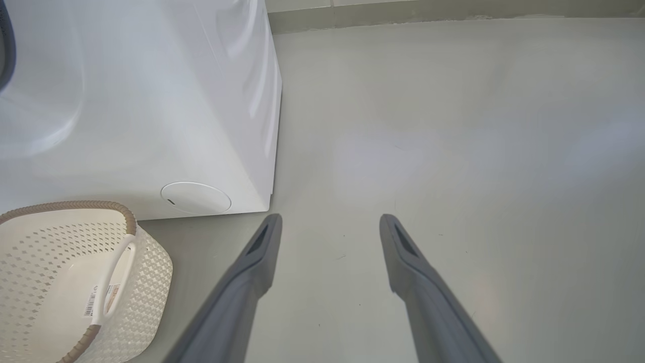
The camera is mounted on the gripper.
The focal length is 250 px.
From the viewpoint of this photo, the point at (285,250) is 17.3 in away.
In this image, the depth of the point at (195,223) is roughly 19.1 in.
Between the point at (314,46) and the point at (506,197), the one more in the foreground is the point at (506,197).
Seen from the camera, the point at (357,31) lies at a depth of 33.9 in.
The camera is separated from the point at (113,152) by 12.3 in.
